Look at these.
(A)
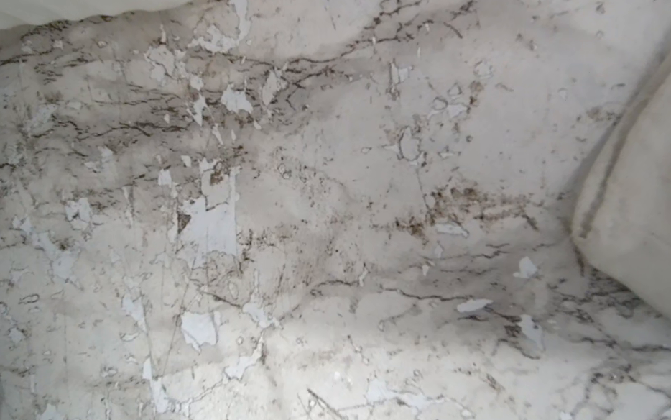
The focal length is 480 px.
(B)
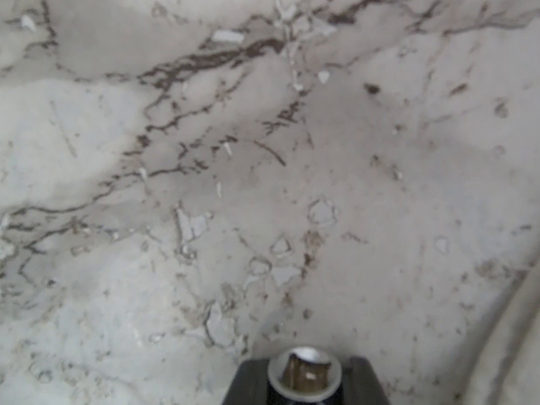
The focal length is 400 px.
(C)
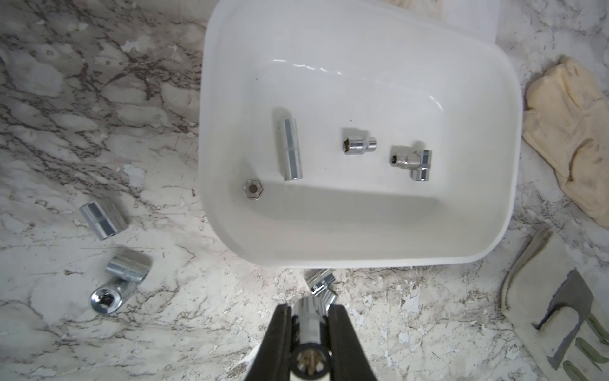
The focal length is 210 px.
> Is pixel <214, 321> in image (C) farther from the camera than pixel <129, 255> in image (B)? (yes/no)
yes
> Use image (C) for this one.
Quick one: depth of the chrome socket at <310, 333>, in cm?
6.9 cm
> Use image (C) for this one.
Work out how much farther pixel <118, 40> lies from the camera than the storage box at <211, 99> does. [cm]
4.1 cm
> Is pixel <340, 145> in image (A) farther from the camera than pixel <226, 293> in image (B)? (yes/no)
yes
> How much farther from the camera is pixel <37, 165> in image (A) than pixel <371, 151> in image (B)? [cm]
10.8 cm
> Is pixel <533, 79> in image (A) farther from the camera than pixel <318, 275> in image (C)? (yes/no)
no
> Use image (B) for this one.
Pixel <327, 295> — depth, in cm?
9.6 cm
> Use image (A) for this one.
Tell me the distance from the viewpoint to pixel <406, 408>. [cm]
17.6 cm
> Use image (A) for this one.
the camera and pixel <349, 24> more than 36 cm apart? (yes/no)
no
